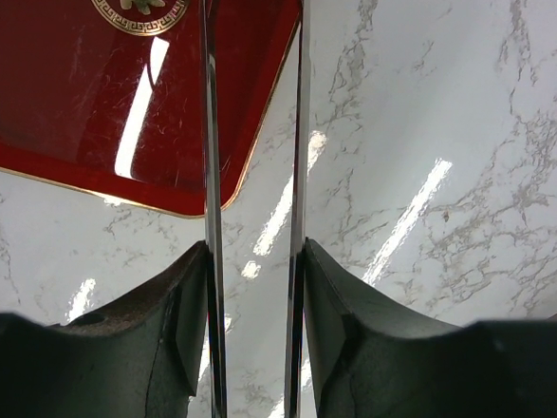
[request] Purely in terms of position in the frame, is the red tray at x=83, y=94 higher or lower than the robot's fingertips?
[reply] Higher.
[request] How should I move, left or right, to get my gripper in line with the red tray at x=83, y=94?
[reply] Left.
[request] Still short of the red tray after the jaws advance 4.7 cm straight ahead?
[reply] Yes.
